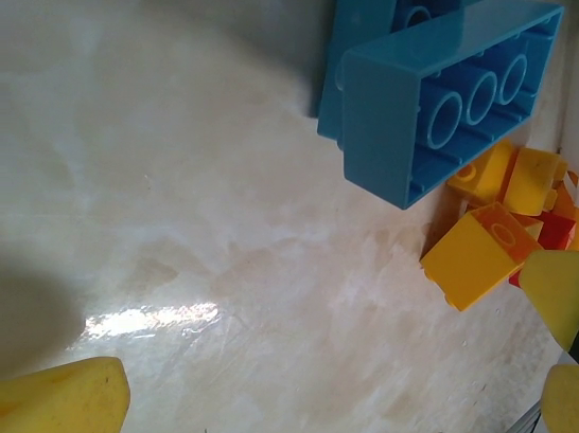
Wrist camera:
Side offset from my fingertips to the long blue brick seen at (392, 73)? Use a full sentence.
The left/right gap between the gripper fingers and the long blue brick seen at (392, 73) measures 1.0 cm right.
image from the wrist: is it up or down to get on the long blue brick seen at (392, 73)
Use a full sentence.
To line up on the long blue brick seen at (392, 73), the camera view shows the gripper should go up.
